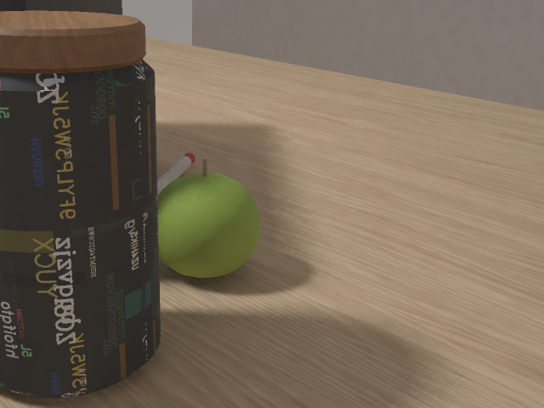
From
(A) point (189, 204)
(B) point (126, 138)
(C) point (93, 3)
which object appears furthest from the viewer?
(C) point (93, 3)

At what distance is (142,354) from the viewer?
0.301m

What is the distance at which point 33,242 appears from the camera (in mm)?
259

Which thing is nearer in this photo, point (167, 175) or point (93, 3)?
point (93, 3)

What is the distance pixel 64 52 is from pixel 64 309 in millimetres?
96

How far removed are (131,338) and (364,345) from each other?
11.1 cm

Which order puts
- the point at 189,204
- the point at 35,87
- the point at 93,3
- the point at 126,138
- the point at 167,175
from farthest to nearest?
the point at 167,175 > the point at 93,3 > the point at 189,204 > the point at 126,138 > the point at 35,87

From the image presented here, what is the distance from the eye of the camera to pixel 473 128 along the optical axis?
0.764m

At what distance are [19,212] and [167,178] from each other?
0.935 ft

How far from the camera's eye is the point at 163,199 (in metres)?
0.379

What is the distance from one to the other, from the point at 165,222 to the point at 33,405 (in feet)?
0.394

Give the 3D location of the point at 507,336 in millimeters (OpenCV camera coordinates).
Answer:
(115, 65, 348)

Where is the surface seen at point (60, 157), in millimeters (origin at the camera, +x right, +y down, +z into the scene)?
(-75, -16, 251)

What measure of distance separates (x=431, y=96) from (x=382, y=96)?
0.221 feet

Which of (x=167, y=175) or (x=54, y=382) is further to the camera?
(x=167, y=175)

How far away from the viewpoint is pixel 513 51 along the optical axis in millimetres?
2981

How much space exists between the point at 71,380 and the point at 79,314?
0.029 metres

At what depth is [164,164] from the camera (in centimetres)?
60.2

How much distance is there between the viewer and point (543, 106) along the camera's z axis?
290.0 cm

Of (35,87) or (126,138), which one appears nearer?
(35,87)

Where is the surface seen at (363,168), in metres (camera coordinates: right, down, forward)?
(0.078, -0.030, 0.609)

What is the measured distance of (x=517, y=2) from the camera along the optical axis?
2929 mm

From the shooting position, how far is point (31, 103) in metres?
0.242
